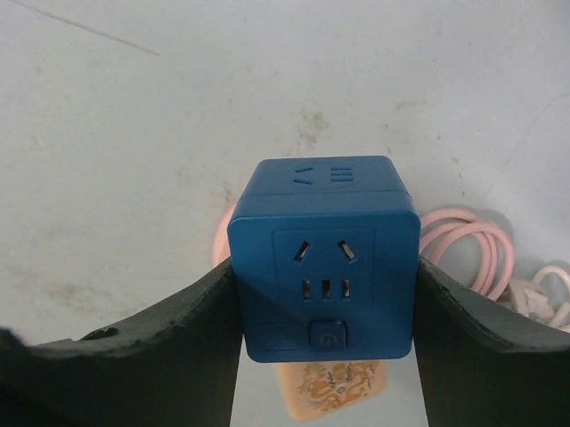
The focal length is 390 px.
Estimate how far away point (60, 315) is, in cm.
22.9
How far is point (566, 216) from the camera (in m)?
0.334
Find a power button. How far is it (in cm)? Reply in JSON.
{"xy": [326, 329], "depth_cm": 12.9}
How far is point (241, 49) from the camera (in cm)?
21.4
